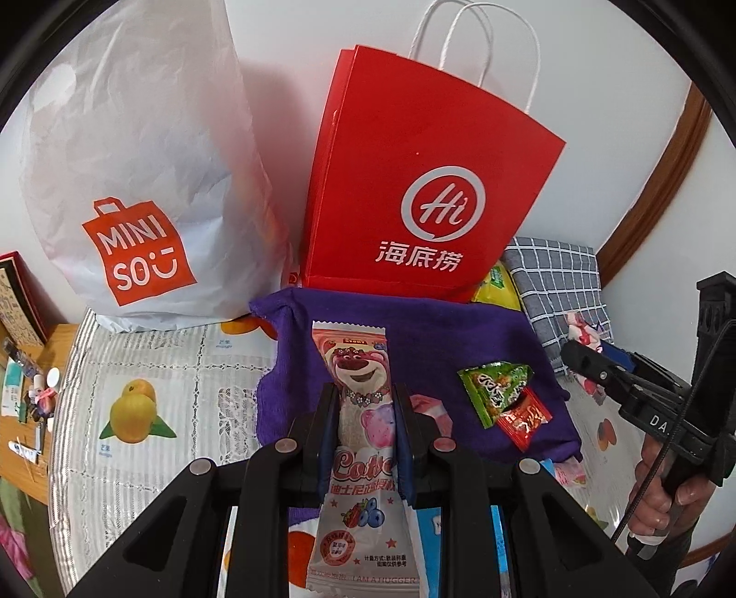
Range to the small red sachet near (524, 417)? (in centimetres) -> 27.0 cm
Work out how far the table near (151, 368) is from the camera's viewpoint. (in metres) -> 0.220 m
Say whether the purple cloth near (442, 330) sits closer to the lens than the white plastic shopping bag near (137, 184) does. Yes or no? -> No
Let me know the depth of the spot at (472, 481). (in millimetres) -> 62 mm
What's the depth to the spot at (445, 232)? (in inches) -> 10.4 in
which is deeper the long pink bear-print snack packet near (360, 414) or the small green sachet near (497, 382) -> The small green sachet
